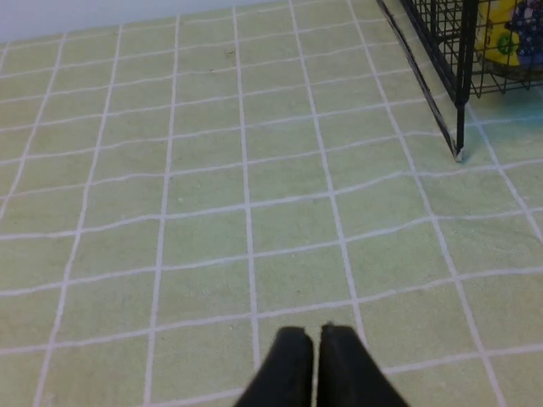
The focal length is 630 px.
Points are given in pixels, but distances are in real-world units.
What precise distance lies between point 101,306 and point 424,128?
0.216 m

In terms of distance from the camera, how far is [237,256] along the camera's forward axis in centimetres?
32.7

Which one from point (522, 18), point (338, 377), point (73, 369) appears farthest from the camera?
point (522, 18)

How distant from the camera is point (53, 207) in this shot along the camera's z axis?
0.379 m

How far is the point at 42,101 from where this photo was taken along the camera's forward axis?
18.73 inches

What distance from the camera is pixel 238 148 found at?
0.399 metres

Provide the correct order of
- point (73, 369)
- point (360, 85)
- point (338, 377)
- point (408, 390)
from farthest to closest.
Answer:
1. point (360, 85)
2. point (73, 369)
3. point (408, 390)
4. point (338, 377)

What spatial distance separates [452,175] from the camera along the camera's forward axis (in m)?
0.352

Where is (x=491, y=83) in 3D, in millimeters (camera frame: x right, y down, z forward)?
(145, -79, 414)

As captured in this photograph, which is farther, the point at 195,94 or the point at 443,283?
the point at 195,94

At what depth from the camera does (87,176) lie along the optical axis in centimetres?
39.6

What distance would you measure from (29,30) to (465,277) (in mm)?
437

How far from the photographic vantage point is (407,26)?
48.7 cm

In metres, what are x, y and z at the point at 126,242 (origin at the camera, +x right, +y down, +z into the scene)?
(-0.078, 0.021, 0.347)

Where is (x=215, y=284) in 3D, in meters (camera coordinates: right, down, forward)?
(-0.028, 0.040, 0.315)

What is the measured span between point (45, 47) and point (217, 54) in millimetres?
156

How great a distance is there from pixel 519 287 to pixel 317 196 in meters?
0.119

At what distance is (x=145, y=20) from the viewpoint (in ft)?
1.833

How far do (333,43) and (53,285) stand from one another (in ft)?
0.909

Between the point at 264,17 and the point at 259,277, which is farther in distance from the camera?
the point at 264,17

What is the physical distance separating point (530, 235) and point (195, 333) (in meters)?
0.170

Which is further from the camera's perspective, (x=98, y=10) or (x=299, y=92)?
(x=98, y=10)

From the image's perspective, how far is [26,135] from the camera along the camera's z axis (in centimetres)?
44.3
